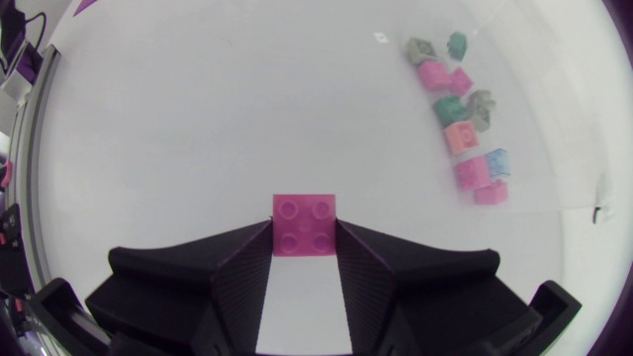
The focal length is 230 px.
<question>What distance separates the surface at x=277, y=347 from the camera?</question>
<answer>About 0.142 meters.</answer>
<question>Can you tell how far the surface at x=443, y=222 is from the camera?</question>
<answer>About 0.194 meters.</answer>
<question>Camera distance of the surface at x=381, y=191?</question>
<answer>About 0.191 meters.</answer>
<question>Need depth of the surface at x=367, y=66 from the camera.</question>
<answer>About 0.227 meters.</answer>
